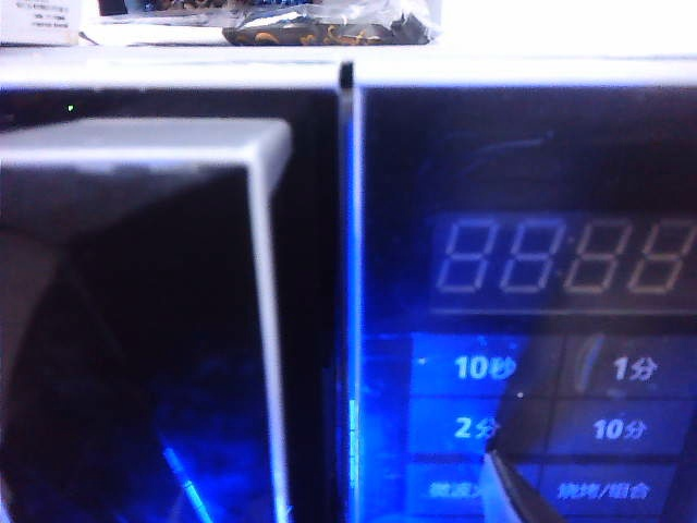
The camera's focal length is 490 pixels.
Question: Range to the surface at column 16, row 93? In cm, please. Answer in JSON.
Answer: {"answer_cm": 6.9}

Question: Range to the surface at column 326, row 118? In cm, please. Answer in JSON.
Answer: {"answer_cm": 7.3}

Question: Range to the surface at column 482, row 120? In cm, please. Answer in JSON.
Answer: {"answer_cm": 7.2}

